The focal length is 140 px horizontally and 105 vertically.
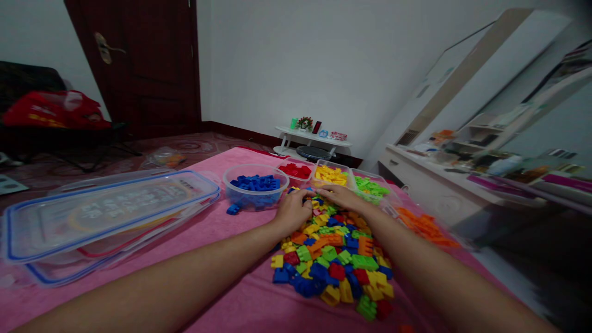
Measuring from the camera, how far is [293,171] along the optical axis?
18.95 inches

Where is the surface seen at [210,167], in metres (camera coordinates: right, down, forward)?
(-0.269, 0.009, 0.463)

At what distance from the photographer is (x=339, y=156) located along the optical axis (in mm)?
1966

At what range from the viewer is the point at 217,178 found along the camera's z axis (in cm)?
36.6

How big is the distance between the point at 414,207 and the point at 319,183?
1.221 feet

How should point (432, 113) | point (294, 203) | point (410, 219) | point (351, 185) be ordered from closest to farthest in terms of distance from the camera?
point (294, 203), point (410, 219), point (351, 185), point (432, 113)

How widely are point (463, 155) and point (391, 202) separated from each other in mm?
1072

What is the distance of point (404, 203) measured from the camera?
52.0 cm

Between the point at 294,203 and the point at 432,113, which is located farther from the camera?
the point at 432,113

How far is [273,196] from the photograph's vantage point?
36.6 cm

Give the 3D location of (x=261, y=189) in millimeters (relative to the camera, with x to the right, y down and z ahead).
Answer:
(-80, 83, 367)

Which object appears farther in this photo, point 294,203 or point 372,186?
point 372,186

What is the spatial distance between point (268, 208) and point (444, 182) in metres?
0.763

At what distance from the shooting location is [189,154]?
69.87 inches

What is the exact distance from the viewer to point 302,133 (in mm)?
1903

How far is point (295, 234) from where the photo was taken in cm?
27.8

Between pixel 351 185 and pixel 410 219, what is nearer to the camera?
pixel 410 219

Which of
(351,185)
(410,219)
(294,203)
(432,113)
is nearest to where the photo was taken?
(294,203)

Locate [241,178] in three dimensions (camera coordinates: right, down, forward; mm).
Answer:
(-141, 48, 391)

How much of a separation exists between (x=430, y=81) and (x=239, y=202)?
1.844 meters

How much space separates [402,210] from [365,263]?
23.4 cm

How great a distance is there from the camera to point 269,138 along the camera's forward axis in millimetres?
2301

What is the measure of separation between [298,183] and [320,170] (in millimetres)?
190
